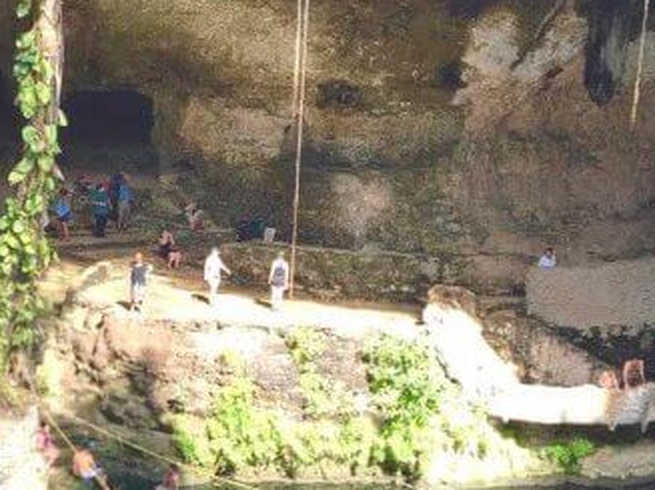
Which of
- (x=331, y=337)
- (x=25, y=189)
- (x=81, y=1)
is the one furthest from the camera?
(x=81, y=1)

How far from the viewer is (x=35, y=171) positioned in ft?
46.5

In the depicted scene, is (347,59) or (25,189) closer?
(25,189)

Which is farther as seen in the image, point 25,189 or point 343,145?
point 343,145

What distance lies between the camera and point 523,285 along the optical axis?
20610mm

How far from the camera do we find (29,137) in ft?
46.0

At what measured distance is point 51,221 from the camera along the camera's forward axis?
21.2 meters

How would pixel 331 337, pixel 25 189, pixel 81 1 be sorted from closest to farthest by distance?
pixel 25 189 < pixel 331 337 < pixel 81 1

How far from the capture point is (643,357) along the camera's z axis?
2068 cm

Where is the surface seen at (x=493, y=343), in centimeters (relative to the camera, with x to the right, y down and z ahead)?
(270, 161, 1909)

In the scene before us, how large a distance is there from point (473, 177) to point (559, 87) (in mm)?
2308

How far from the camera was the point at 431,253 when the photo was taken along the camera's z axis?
21771mm

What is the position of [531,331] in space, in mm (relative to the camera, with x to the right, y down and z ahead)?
(3405, 1453, 19642)

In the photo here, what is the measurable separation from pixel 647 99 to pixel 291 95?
6.76 m

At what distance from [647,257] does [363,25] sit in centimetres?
679

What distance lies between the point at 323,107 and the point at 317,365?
673 cm

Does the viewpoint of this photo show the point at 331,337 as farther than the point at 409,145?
No

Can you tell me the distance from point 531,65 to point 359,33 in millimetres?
3231

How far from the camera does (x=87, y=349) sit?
17169mm

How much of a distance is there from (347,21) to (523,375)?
739cm

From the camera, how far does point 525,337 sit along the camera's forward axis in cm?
1955

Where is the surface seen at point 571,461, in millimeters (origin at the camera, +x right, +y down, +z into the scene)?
(3858, 3436, 18523)

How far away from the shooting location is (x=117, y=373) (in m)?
17.1
